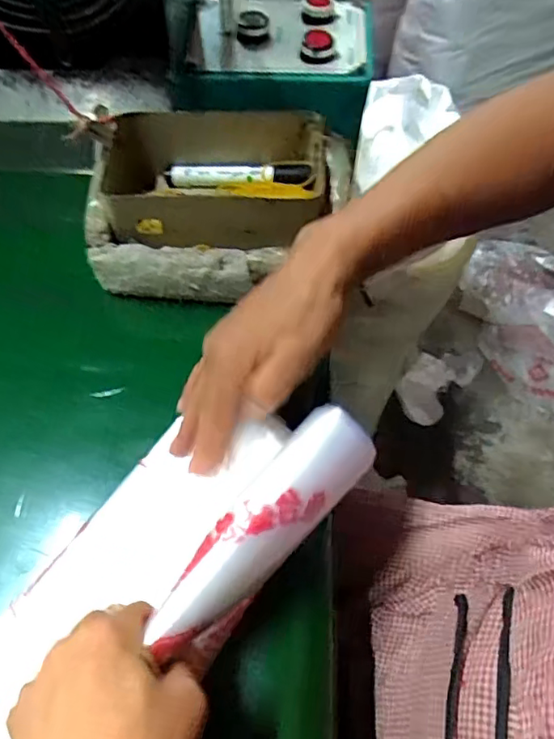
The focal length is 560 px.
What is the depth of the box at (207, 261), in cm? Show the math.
Endpoints: (86, 201), (344, 201)
True size ≈ 21.0 cm
Size in the image = 344 − 86 = 258 px
Distance = focal length × true size / size in the image = 560 × 21.0 / 258 = 45.6 cm
